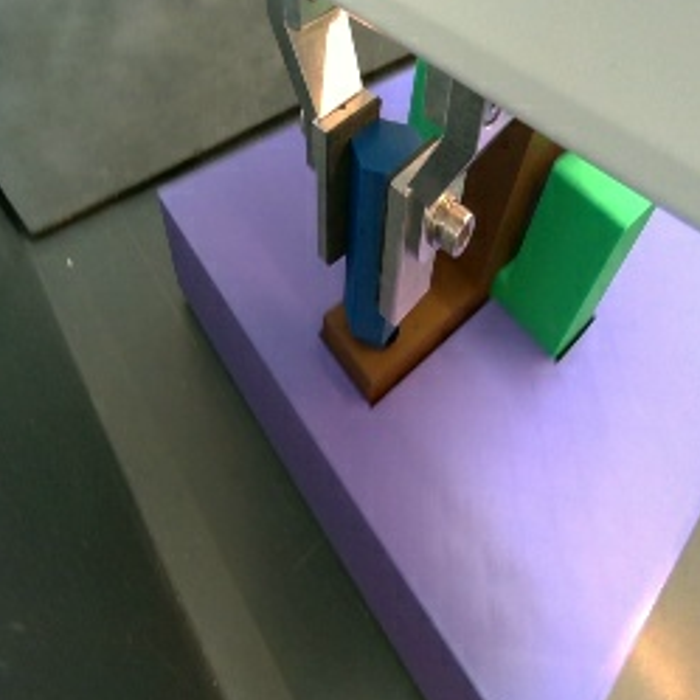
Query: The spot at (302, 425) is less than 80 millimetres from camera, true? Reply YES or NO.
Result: NO
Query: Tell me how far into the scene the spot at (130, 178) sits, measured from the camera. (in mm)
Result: The depth is 284 millimetres.
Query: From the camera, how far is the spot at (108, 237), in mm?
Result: Around 270 millimetres.
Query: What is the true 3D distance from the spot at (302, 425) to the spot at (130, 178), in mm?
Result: Best guess: 203 millimetres.
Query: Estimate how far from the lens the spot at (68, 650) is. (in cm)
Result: It's roughly 10.8 centimetres from the lens.
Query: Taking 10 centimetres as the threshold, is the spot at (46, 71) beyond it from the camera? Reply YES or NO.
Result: YES
